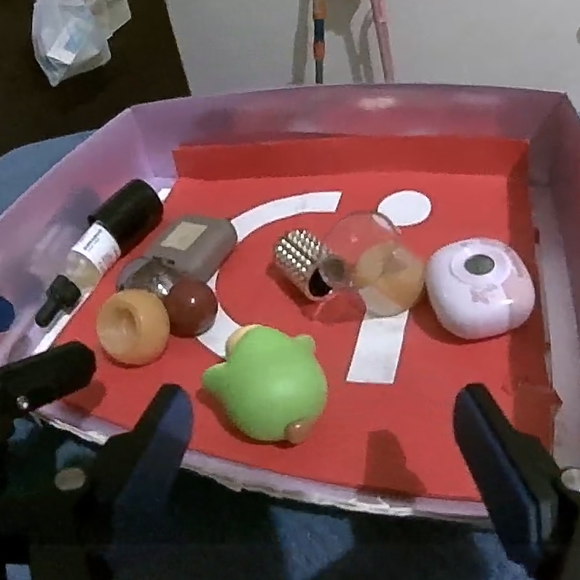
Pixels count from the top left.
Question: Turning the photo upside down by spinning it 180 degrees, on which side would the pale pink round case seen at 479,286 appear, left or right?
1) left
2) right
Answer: 1

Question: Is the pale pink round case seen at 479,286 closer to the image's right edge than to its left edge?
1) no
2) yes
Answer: 2

